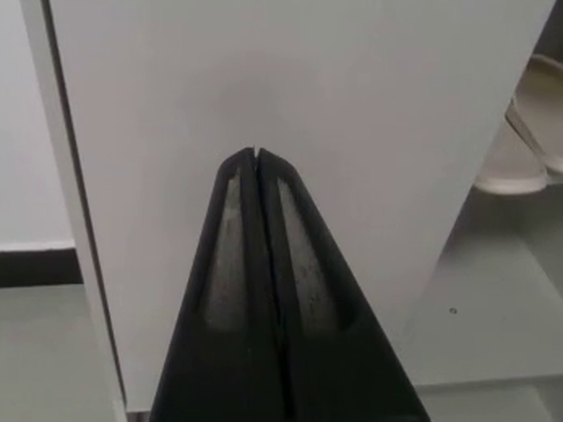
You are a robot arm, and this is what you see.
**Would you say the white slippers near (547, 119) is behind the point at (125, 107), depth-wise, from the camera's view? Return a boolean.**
True

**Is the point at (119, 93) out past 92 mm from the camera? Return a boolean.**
True

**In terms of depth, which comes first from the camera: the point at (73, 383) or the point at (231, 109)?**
Comparing the point at (73, 383) with the point at (231, 109), the nearer to the camera is the point at (231, 109).

